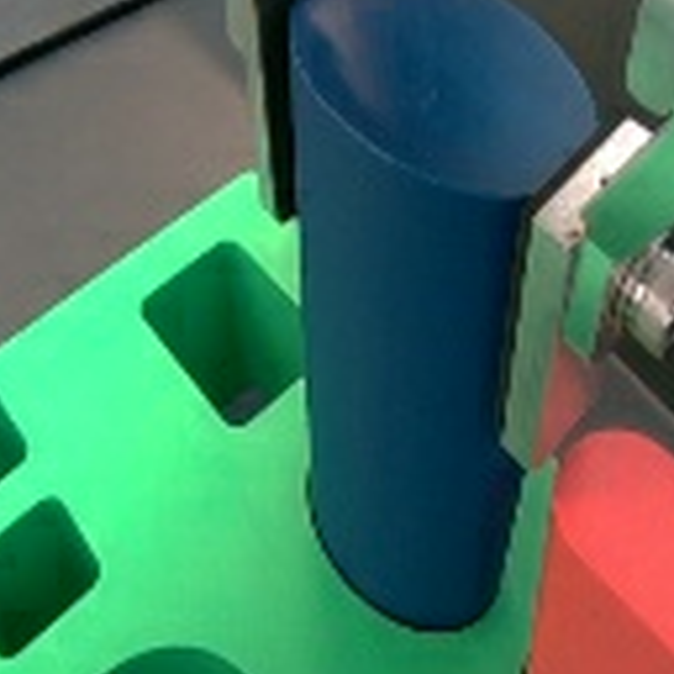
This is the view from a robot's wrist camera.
Question: Camera-wise, point (192, 71) or point (476, 555), which is closer? Tell me briefly.
Answer: Point (476, 555) is the nearer one.

Question: Checking: how far is point (213, 492) from my camera right now? (in cm) Tell me briefly.
Answer: Close to 20.8cm.

Question: camera to point (402, 318) distance pls
(in cm) Tell me briefly.
Answer: 13.9cm from the camera.

Question: Which has the larger depth value, point (376, 555) or point (581, 355)? Tell me briefly.
Answer: Looks like point (376, 555).

